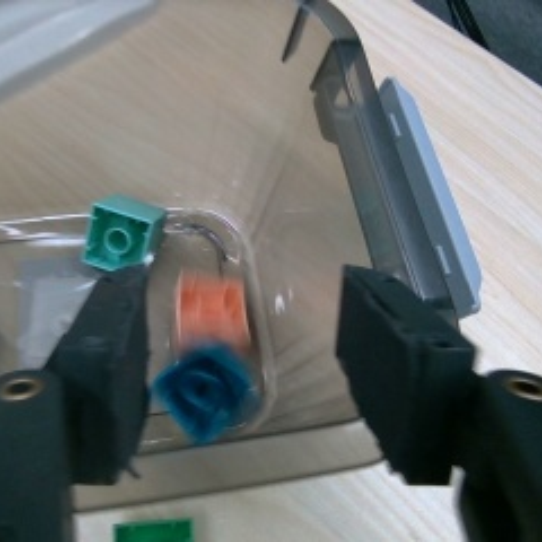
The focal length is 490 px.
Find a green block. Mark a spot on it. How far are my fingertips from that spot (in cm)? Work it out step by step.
Where the fingertips would meet: at (241, 299), depth ≈ 11.2 cm
Green block: at (125, 229), depth ≈ 23.9 cm
Forward = object depth − fingertip depth = 23.9 − 11.2 = 12.7 cm
Right of the fingertips ≈ -4.6 cm
Down from the fingertips ≈ -2.7 cm
Total distance = √(forward² + right² + down²) = √(12.7² + (-4.6)² + (-2.7)²) = 13.8 cm
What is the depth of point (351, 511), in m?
0.223
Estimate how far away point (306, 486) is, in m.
0.226
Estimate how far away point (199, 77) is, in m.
0.322
